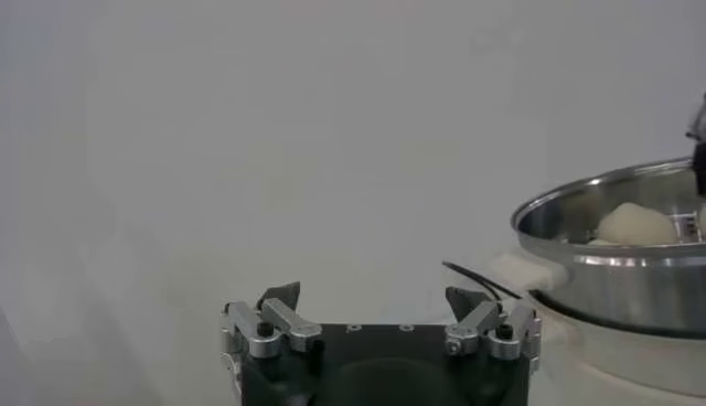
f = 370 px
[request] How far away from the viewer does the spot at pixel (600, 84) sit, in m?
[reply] 0.655 metres
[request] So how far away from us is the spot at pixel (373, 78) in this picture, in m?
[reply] 0.613 metres
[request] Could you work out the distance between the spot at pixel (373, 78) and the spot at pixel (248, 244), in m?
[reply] 0.353 metres
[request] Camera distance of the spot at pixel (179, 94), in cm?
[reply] 58.5 centimetres
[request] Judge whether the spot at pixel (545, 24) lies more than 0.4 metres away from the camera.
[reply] yep
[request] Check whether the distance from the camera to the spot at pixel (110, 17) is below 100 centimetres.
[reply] yep
